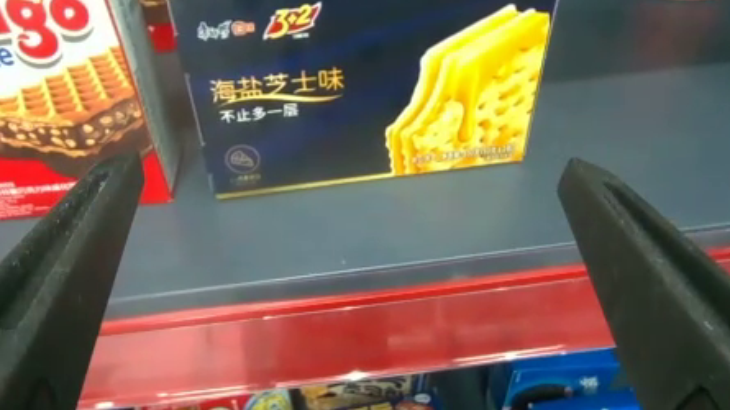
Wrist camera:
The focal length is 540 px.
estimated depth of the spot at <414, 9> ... 21 centimeters
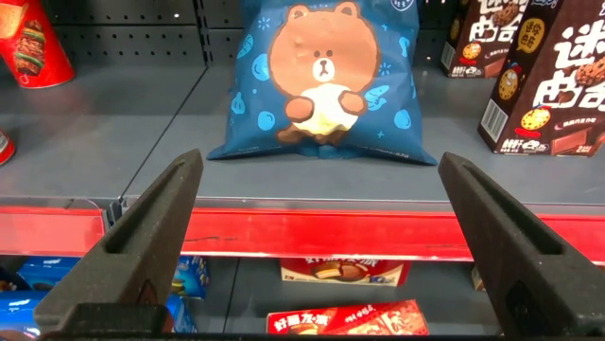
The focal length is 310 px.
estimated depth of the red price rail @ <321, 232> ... 24 centimeters
